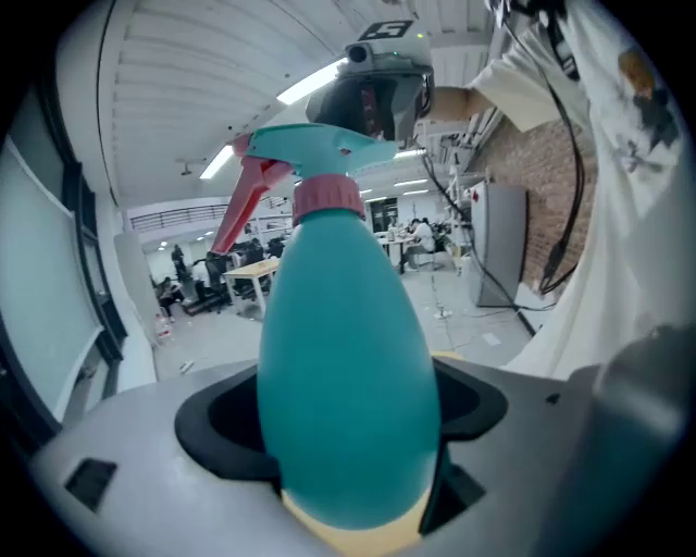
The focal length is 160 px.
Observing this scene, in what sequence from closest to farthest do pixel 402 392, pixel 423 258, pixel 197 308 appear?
pixel 402 392 → pixel 197 308 → pixel 423 258

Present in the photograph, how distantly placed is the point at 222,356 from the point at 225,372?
2243mm

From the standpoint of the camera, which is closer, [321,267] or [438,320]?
[321,267]

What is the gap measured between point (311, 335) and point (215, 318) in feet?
11.46

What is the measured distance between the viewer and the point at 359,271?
0.238ft

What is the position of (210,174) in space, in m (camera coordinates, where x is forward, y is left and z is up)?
(2.111, 2.406, 1.839)

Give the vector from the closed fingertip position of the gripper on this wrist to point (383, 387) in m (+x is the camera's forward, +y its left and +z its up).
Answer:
(-0.053, -0.006, 0.011)

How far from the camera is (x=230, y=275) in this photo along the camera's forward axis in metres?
2.34

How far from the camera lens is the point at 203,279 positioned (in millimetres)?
2684

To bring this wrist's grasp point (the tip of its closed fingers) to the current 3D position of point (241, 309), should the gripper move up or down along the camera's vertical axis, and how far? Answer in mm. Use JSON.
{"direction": "down", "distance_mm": 527}

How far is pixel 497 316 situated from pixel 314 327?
8.025ft

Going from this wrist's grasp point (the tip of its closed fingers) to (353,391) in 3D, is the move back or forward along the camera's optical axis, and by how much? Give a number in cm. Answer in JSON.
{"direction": "back", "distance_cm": 5.4}

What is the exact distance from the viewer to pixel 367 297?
0.07m

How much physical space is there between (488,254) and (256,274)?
2899 millimetres

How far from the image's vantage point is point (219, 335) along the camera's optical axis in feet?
6.50

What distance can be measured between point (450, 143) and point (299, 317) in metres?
4.23

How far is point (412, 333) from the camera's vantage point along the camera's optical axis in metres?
0.07

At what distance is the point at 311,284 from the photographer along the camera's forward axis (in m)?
0.07

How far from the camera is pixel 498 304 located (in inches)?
66.94

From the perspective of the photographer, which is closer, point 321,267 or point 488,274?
point 321,267

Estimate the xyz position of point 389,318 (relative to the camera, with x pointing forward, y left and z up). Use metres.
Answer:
(0.068, -0.018, -0.017)

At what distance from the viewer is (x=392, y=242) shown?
3.11 meters

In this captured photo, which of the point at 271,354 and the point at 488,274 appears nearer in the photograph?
the point at 271,354

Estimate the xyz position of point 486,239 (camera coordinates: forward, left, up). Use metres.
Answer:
(1.518, -1.592, 0.442)

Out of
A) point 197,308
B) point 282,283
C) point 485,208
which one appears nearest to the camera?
point 282,283

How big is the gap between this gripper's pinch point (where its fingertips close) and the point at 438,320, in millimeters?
2082

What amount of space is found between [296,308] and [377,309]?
35mm
